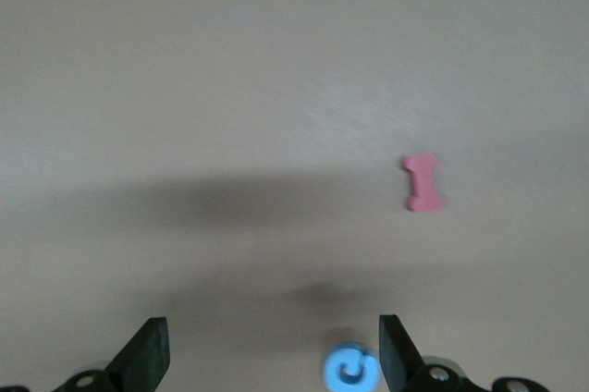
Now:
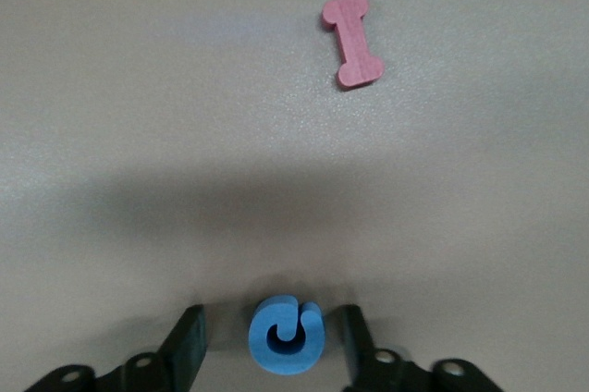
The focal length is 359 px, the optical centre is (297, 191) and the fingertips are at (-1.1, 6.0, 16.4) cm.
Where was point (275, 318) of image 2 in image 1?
[344, 358]
